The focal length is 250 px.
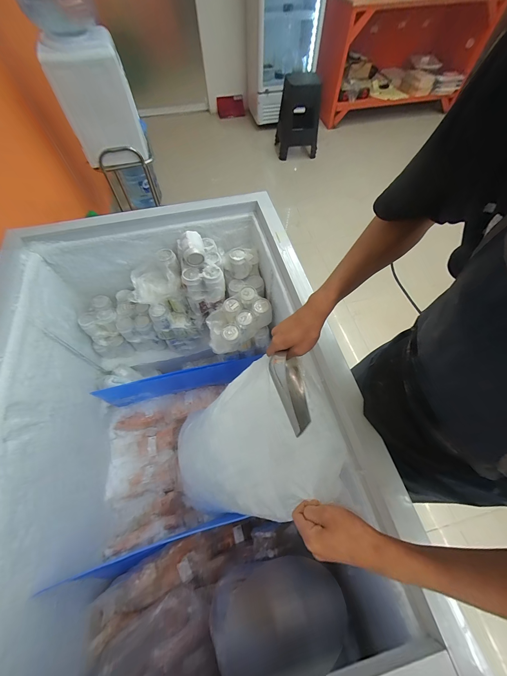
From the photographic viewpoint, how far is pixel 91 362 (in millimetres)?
924

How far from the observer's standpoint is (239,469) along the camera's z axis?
0.482m

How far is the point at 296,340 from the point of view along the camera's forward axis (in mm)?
386

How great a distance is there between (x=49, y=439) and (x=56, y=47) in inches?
51.90

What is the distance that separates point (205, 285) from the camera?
787mm

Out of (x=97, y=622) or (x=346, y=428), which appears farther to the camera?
(x=97, y=622)

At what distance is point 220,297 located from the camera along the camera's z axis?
2.727 feet

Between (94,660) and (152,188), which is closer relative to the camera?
(94,660)

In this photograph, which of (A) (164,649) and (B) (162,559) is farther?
(B) (162,559)

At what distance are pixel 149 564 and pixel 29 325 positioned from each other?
2.406 feet

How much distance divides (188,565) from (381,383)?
780 millimetres

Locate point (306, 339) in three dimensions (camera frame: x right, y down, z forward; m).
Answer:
(0.083, 0.003, 0.385)

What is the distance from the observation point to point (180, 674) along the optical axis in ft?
1.942

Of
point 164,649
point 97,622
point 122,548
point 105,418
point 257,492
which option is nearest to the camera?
point 257,492

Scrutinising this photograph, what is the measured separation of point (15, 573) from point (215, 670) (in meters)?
0.517

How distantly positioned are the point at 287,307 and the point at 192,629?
0.845 metres

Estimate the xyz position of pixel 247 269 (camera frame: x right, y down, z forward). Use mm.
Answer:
(-20, -237, 855)

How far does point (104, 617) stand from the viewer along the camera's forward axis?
67.8 centimetres

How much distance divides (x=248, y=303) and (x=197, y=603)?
2.761 ft

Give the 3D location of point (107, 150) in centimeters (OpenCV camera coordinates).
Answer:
(-69.0, -88.6, 116.8)

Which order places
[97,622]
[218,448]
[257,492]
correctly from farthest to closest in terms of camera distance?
[97,622] → [218,448] → [257,492]

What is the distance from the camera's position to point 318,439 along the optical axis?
1.562 feet

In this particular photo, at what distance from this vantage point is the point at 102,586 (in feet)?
2.153
